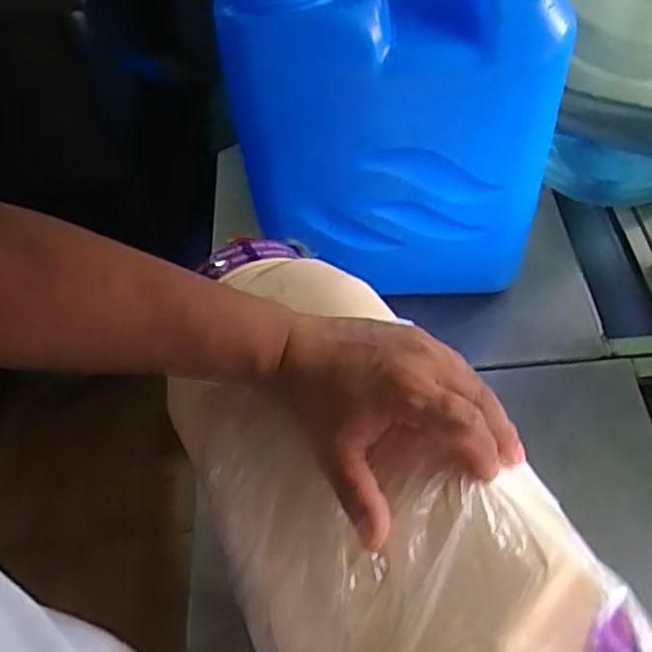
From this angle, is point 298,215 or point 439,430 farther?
point 298,215

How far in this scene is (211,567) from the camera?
0.694 meters

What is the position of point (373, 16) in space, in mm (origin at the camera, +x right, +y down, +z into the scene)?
(45, -289, 616)

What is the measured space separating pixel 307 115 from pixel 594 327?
46.3cm

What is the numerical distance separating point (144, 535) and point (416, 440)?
1.204 m

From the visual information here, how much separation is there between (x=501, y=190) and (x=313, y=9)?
281mm

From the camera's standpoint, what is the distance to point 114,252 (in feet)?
1.266

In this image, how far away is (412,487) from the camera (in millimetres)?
383

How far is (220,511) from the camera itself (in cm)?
43.7

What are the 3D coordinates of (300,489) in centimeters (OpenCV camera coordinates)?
(-1.4, 9.5, 39.7)

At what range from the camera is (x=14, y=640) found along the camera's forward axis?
12.56 inches

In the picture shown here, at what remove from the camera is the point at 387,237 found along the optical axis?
2.540 feet

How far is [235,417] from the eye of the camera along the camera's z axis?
435mm

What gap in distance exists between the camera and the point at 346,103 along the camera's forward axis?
2.121ft

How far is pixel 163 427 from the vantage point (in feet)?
4.753

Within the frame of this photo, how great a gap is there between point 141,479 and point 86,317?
1164mm

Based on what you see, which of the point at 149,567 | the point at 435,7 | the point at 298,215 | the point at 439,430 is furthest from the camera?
the point at 149,567

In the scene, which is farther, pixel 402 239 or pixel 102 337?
pixel 402 239

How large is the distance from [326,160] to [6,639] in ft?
1.679

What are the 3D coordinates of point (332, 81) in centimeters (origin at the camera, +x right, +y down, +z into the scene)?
(0.7, -23.2, 63.0)

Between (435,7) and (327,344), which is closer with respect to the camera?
(327,344)

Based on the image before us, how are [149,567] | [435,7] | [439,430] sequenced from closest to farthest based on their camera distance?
[439,430]
[435,7]
[149,567]

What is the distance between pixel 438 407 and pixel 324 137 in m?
0.399
